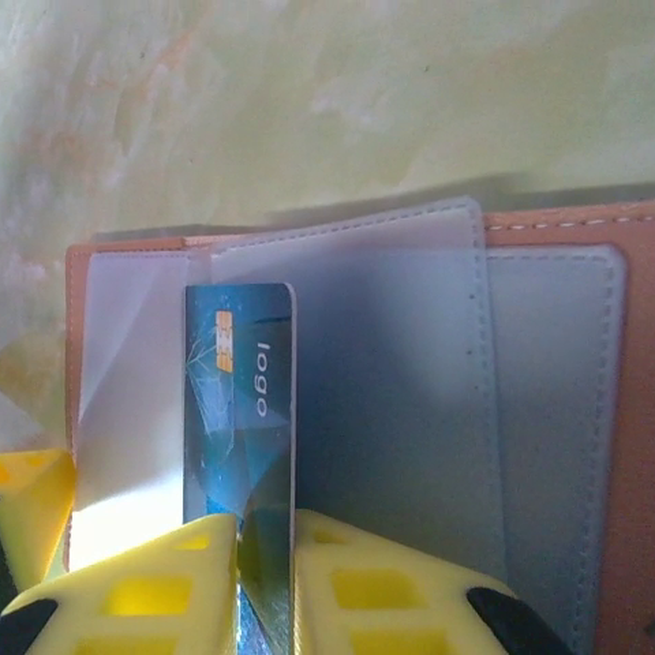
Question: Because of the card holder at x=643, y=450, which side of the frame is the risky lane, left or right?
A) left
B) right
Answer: B

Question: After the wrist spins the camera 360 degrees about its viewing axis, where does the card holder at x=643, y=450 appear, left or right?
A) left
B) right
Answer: B

